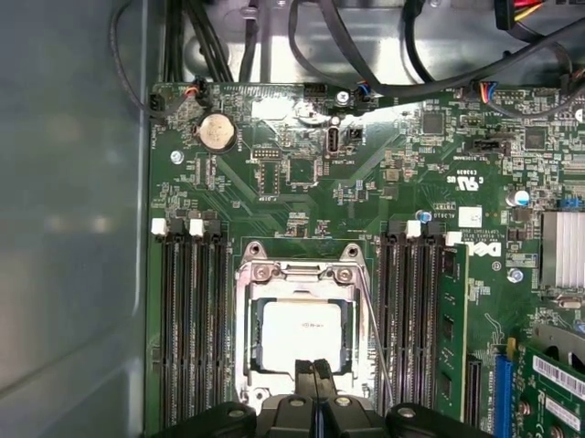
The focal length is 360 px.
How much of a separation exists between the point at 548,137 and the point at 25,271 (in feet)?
0.846

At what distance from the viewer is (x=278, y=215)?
0.680 ft

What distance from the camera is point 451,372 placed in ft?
0.603

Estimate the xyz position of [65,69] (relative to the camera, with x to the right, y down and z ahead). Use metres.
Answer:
(-0.087, -0.059, 0.137)

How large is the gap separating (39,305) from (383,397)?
17.7 centimetres

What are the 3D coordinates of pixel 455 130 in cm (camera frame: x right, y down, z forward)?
(9.3, -5.3, 20.5)

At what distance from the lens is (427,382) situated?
8.01 inches

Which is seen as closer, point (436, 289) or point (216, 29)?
point (436, 289)

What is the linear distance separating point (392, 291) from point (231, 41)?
180 millimetres

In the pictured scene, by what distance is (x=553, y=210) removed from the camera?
8.02 inches

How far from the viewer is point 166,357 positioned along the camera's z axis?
0.205 metres

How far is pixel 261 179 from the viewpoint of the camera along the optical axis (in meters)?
0.208

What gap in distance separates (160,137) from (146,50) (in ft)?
0.162

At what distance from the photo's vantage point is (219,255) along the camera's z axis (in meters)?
0.205

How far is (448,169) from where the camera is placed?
205 millimetres

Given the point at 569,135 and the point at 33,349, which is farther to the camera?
the point at 569,135

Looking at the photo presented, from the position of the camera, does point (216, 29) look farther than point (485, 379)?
Yes

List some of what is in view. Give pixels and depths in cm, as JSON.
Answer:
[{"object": "circuit board", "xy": [366, 191], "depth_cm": 20.6}, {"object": "lowered cpu cover", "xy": [245, 338], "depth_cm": 20.6}]
